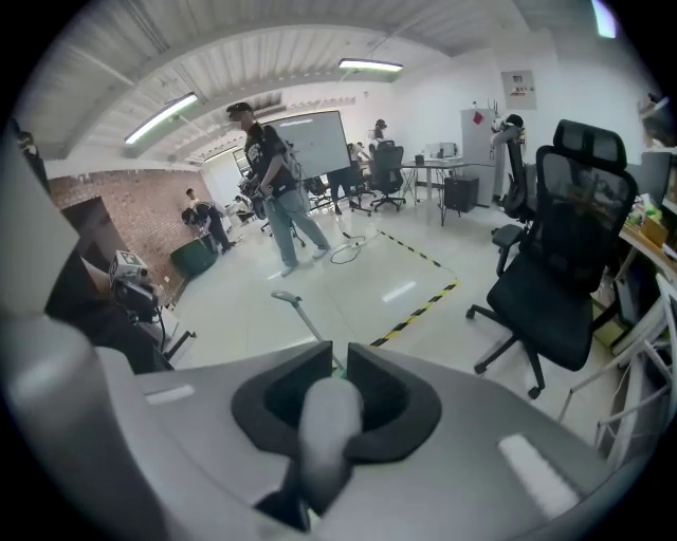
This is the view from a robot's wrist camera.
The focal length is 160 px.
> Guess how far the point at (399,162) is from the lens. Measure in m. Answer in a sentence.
It's 2.21 m away.
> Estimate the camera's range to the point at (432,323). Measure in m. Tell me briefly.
0.93 m.
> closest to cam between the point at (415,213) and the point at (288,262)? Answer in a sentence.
It looks like the point at (288,262) is nearer.
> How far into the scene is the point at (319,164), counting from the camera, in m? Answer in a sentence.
The camera is 2.09 m from the point at (319,164).
